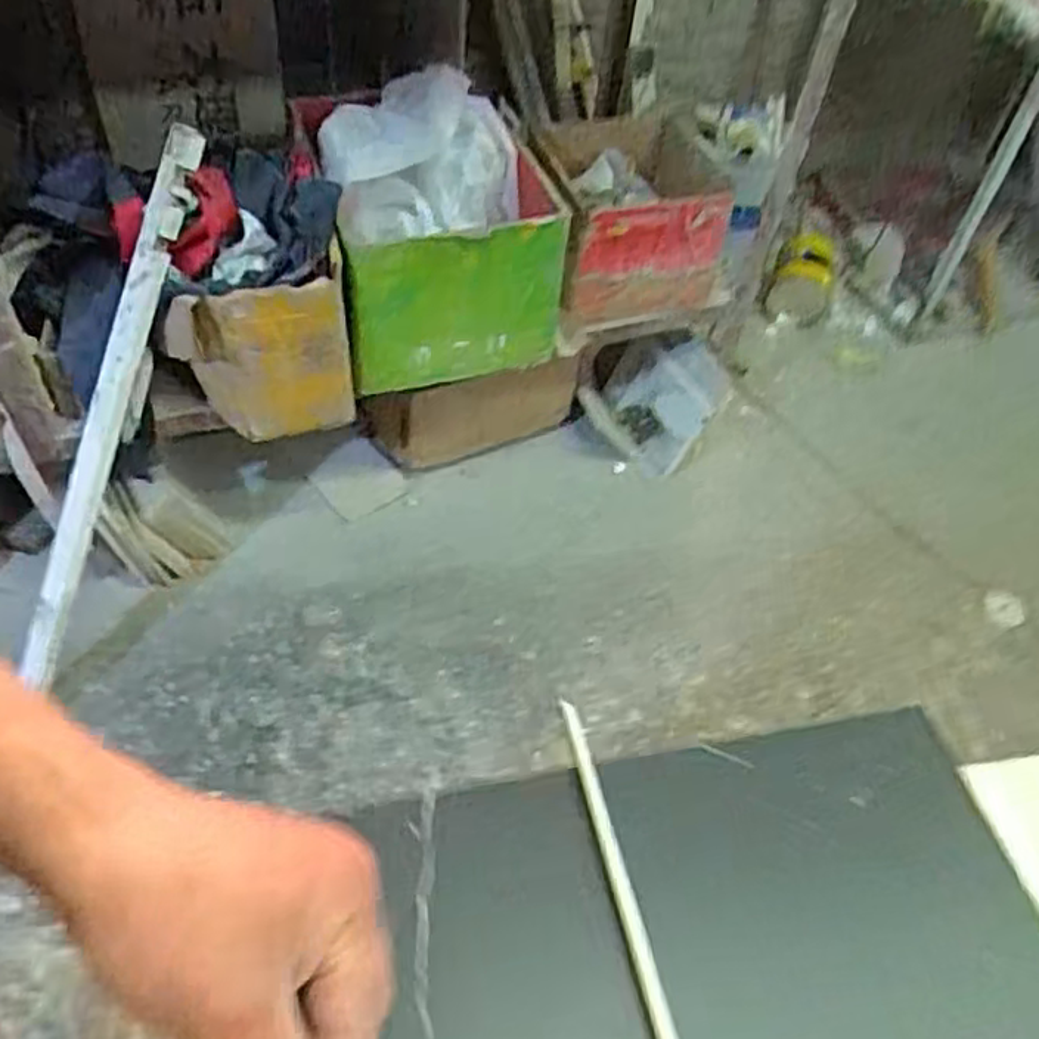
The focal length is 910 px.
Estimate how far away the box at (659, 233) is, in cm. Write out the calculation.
Opposite edges: (625, 115), (658, 315)
Actual size ≈ 32.8 cm
Size in the image = √((658 - 625)² + (315 - 115)²) = 203 px
Distance = focal length × actual size / size in the image = 910 × 32.8 / 203 = 147.0 cm
